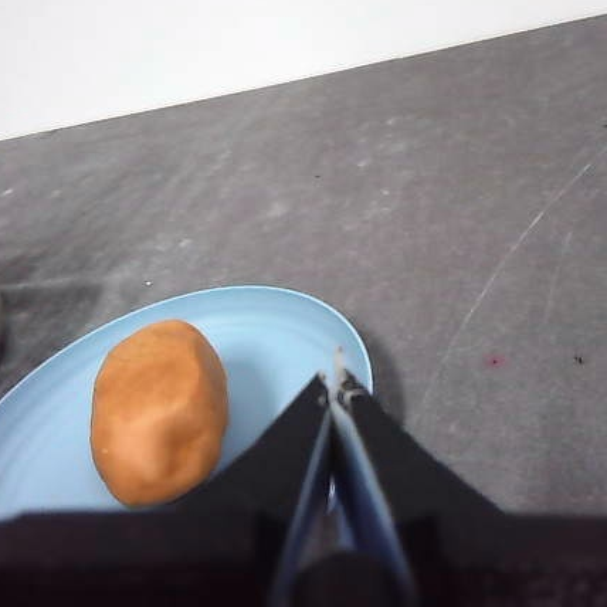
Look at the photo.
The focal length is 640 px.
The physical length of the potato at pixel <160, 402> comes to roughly 3.2 inches.
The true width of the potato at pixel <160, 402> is 2.1 inches.
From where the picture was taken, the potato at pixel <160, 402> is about 9.9 inches away.
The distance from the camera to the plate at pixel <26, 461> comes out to 12.3 inches.
